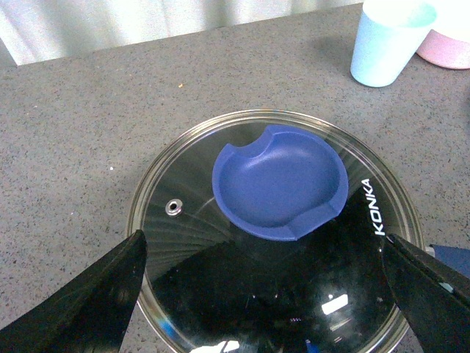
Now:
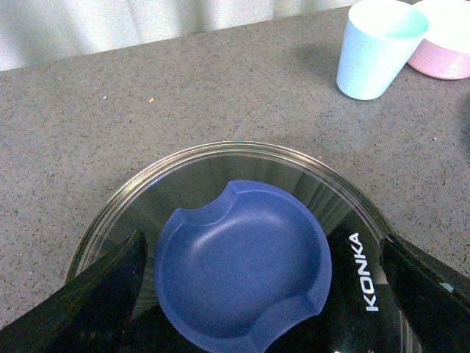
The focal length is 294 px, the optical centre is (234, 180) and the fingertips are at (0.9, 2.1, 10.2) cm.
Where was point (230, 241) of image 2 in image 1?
[267, 169]
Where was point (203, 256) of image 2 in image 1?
[247, 178]
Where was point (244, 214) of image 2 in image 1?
[278, 150]
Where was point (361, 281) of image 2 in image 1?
[371, 213]
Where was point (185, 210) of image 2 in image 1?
[233, 146]
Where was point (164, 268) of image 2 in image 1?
[220, 186]
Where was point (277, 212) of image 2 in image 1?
[305, 148]
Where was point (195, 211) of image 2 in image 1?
[241, 148]
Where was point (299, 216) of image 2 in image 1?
[322, 151]
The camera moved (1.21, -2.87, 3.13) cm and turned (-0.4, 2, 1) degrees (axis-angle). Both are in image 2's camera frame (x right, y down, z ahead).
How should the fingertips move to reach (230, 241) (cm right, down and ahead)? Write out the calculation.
In image 1: (267, 169)
Lens distortion: small
Without the rotation = (267, 169) rotated by (0.4, -2, -1) degrees = (256, 167)
Parallax in y = 167 - 241 = -74 px
Pixels from centre = 167 - 180 = -13 px
Depth = (focal length * move down - pixels from centre * move ahead) / parallax = (294 * (-2.87) - (-13) * 3.13) / (-74) = (-843.78 - (-40.69)) / (-74) = -803.09 / (-74) = 10.9 cm
Right of the camera = (x - centre x) * depth / focal length = (230 - 234) * 10.9 / 294 = -0.1 cm
Down from the camera = (y - centre y) * depth / focal length = (241 - 180) * 10.9 / 294 = 2.3 cm
From the fingertips = (right, down, depth) - fingertips = (-0.1, 2.3, 10.9) - (0.9, 2.1, 10.2) = (-1.0, 0.2, 0.7) cm
Would the fingertips close on that exact spot? maybe
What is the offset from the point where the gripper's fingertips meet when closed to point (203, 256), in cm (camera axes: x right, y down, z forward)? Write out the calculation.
In image 1: (247, 178)
Lens distortion: small
Without the rotation = (247, 178) rotated by (0.4, -2, -1) degrees = (237, 176)
Parallax in y = 176 - 256 = -80 px
Pixels from centre = 176 - 180 = -4 px
Depth = (focal length * move down - pixels from centre * move ahead) / parallax = (294 * (-2.87) - (-4) * 3.13) / (-80) = (-843.78 - (-12.52)) / (-80) = -831.26 / (-80) = 10.4 cm
Right of the camera = (x - centre x) * depth / focal length = (203 - 234) * 10.4 / 294 = -1.1 cm
Down from the camera = (y - centre y) * depth / focal length = (256 - 180) * 10.4 / 294 = 2.7 cm
From the fingertips = (right, down, depth) - fingertips = (-1.1, 2.7, 10.4) - (0.9, 2.1, 10.2) = (-2.0, 0.6, 0.2) cm
Would the fingertips close on that exact spot? yes
